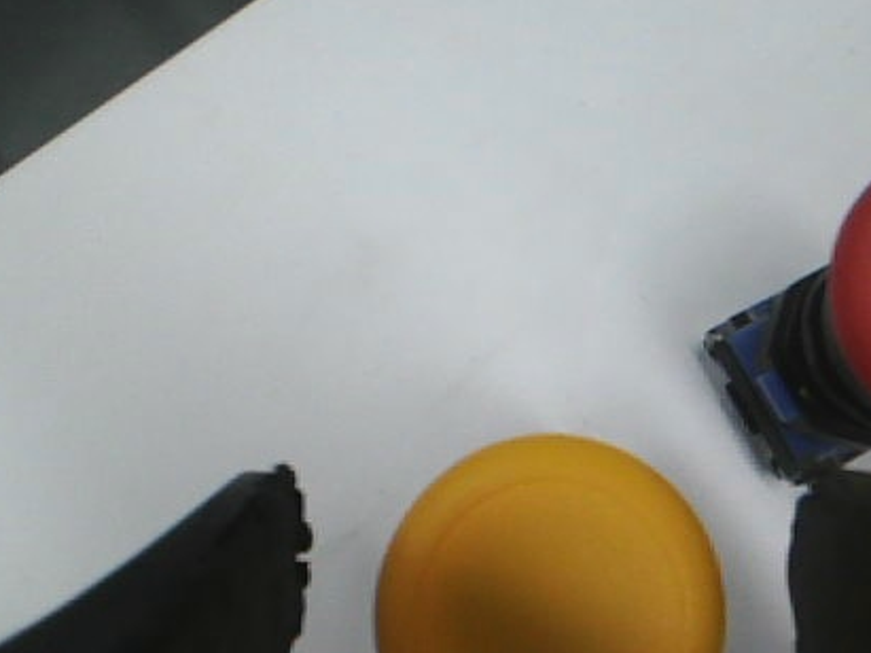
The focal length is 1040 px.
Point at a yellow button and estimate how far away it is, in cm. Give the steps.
Position in the image: (552, 596)
Edges: (376, 616), (723, 616)
Size in pixels = 723 - 376 = 347 px
Actual size ~ 3.8 cm
Distance from the camera = focal length * actual size / size in pixels = 1040 * 3.8 / 347 = 11.4 cm
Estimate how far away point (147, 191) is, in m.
0.20
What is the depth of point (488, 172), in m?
0.20
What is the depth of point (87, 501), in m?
0.18
